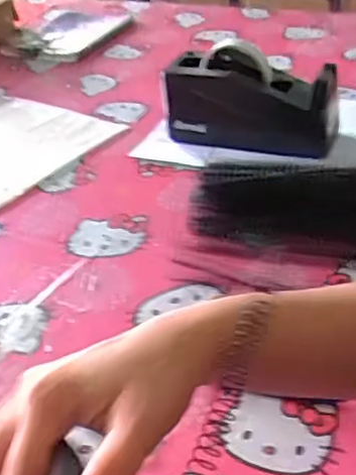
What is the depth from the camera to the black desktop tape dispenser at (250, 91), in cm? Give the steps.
Edge pixels: (164, 86), (337, 107)
Actual size parallel to the image plane ≈ 20.7 cm
Size in pixels = √((337 − 164)² + (107 − 86)²) = 174 px
Focal length ≈ 640 px
Depth = focal length × actual size / size in pixels = 640 × 20.7 / 174 = 76.1 cm
